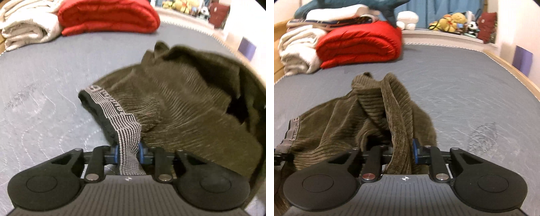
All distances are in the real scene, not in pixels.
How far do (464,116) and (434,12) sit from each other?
6.229 feet

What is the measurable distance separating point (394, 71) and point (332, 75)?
418 mm

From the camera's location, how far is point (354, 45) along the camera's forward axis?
0.679 meters

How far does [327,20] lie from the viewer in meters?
0.639

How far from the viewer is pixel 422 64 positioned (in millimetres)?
723

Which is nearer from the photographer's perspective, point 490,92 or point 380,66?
point 490,92

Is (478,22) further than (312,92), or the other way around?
(478,22)

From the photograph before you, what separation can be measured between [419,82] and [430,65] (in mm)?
255

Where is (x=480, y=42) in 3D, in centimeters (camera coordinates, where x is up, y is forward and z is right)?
(78.1, 106.5, 83.7)

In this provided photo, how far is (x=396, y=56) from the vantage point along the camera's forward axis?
0.774 metres

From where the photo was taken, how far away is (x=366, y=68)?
2.335 ft

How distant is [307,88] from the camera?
575mm

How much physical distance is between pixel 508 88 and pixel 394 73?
2.165ft

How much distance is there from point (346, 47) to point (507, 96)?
999mm

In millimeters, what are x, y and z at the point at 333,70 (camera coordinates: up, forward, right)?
(290, 747, -518)

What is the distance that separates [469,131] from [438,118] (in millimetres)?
104

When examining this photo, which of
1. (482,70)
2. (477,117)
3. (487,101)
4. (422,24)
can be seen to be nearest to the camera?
(477,117)

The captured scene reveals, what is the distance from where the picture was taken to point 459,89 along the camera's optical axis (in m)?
0.499

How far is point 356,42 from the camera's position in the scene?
2.133 ft

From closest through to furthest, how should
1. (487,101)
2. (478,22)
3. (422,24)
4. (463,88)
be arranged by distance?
(487,101) → (463,88) → (478,22) → (422,24)

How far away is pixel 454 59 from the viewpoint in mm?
841

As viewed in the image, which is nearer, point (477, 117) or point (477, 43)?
point (477, 117)

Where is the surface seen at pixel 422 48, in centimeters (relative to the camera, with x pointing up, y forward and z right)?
(61.7, 109.2, 15.9)
